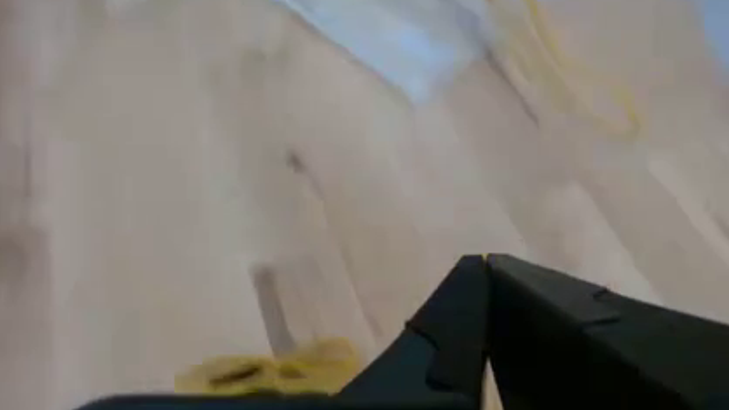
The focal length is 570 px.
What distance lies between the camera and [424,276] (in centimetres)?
27.5

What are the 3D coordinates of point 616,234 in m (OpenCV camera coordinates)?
(0.129, 0.015, 0.277)

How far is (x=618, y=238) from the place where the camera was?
10.87 inches

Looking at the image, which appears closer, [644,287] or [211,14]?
[644,287]

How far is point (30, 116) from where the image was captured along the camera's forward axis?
1.159 ft

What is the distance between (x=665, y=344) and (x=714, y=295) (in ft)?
0.78

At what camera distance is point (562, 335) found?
0.235 feet

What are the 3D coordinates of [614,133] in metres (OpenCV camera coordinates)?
(0.145, -0.041, 0.312)

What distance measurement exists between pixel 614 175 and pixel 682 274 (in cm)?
6.4

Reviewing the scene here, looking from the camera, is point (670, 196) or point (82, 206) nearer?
point (670, 196)

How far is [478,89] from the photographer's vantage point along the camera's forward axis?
33.7 cm

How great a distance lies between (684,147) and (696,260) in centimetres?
7.4

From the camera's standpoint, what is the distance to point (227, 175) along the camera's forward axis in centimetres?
31.8

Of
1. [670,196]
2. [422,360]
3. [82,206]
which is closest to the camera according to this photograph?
[422,360]

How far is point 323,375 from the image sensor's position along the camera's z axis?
249 millimetres

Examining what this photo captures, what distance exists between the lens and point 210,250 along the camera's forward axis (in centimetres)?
29.3

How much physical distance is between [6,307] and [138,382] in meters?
0.08

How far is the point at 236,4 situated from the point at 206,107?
0.10 metres

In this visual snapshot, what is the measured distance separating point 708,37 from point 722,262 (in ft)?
0.57

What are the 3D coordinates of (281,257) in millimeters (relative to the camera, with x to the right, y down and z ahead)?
(-40, 26, 287)

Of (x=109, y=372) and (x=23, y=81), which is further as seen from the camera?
(x=23, y=81)

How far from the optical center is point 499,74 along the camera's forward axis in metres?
0.34

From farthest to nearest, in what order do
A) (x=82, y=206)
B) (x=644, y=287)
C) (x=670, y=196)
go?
(x=82, y=206) > (x=670, y=196) > (x=644, y=287)
